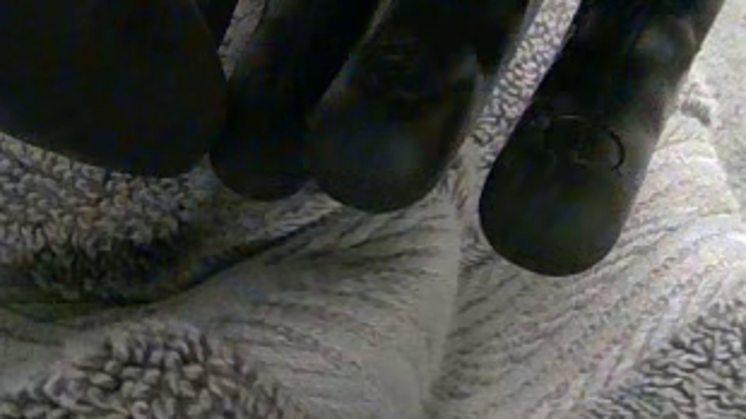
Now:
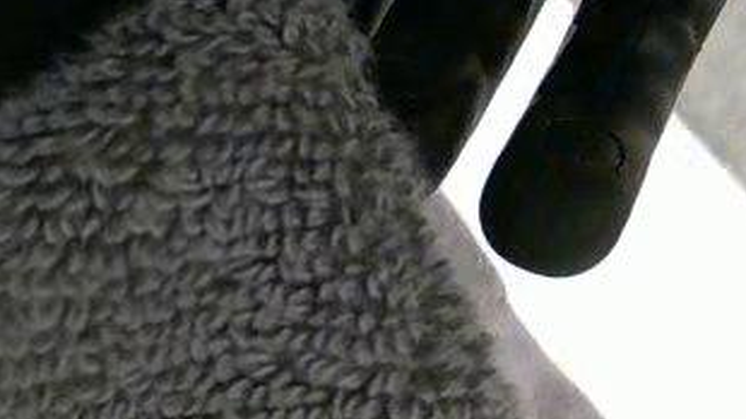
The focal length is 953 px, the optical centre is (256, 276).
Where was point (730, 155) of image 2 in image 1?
out of view
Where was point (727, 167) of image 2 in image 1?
out of view
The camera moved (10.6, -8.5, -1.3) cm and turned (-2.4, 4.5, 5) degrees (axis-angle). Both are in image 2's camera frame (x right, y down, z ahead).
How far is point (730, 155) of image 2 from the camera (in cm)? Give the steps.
Match in image 1: out of view, so can't triangulate
Estimated depth ≈ 61.3 cm
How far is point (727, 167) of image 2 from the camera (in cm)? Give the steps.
Match in image 1: out of view, so can't triangulate
Estimated depth ≈ 61.4 cm
